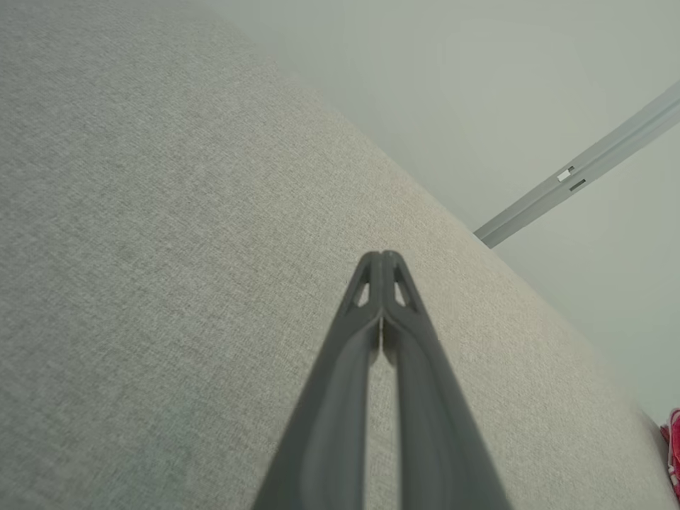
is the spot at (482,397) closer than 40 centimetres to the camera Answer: yep
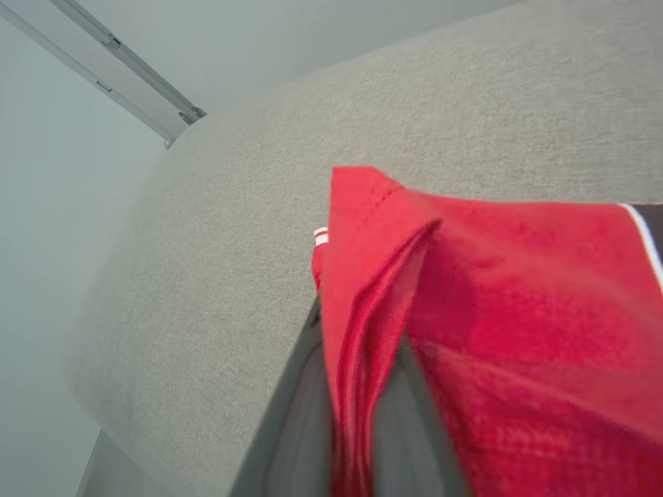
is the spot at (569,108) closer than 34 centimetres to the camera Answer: yep
